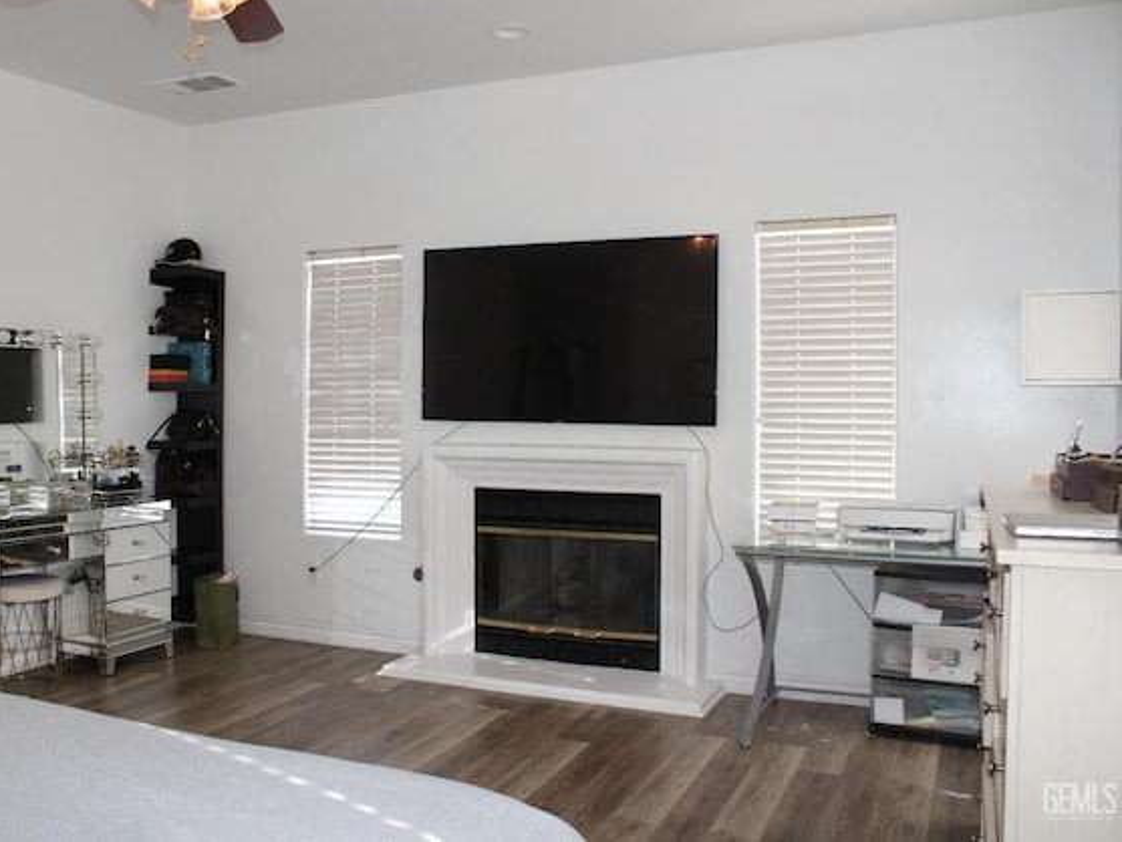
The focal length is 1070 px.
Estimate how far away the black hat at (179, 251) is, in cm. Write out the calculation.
Opposite edges: (160, 258), (202, 257)
Physical size ≈ 22.6 cm
Size in pixels = sqrt((202 - 160)^2 + (258 - 257)^2) = 42 px
Distance from the camera = focal length * physical size / size in pixels = 1070 * 22.6 / 42 = 575.8 cm
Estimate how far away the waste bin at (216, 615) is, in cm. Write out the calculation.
Opposite edges: (216, 573), (217, 649)
Physical size ≈ 39.2 cm
Size in pixels = sqrt((217 - 216)^2 + (649 - 573)^2) = 76 px
Distance from the camera = focal length * physical size / size in pixels = 1070 * 39.2 / 76 = 551.9 cm
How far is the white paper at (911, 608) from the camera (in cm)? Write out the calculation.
Opposite edges: (874, 604), (940, 623)
Physical size ≈ 26.3 cm
Size in pixels = sqrt((940 - 874)^2 + (623 - 604)^2) = 69 px
Distance from the camera = focal length * physical size / size in pixels = 1070 * 26.3 / 69 = 407.8 cm
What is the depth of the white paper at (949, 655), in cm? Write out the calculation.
Opposite edges: (910, 655), (981, 655)
Physical size ≈ 26.6 cm
Size in pixels = 981 - 910 = 71 px
Distance from the camera = focal length * physical size / size in pixels = 1070 * 26.6 / 71 = 400.9 cm
